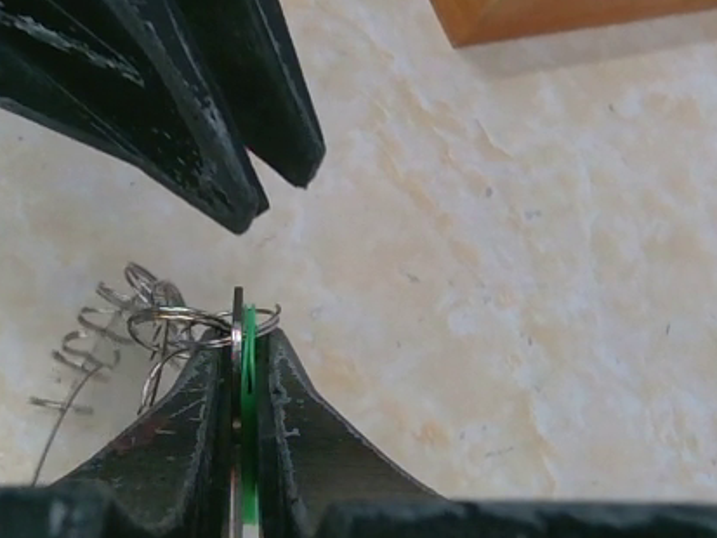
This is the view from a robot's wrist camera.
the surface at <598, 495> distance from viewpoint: 35.6cm
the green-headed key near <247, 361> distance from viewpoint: 12.3cm
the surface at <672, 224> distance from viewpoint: 43.2cm
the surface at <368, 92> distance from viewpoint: 38.1cm
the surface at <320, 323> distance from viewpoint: 32.9cm
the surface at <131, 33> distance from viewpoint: 12.6cm
